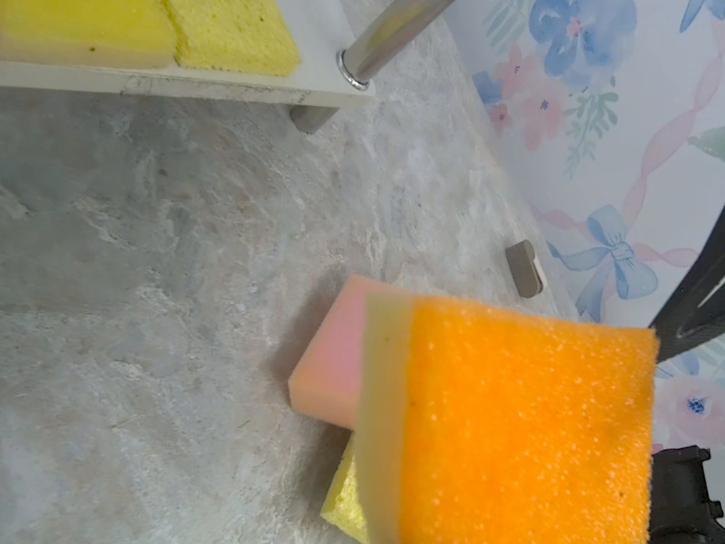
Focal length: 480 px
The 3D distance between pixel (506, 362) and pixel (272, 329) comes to 0.25 metres.
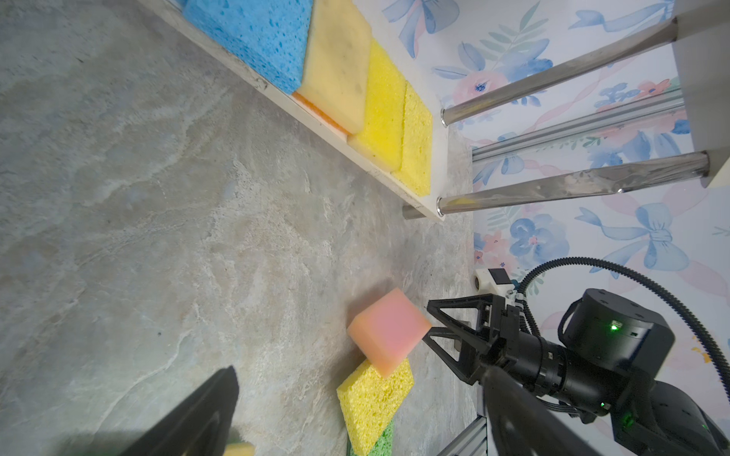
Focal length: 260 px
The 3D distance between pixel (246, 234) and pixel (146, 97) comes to 0.12 metres.
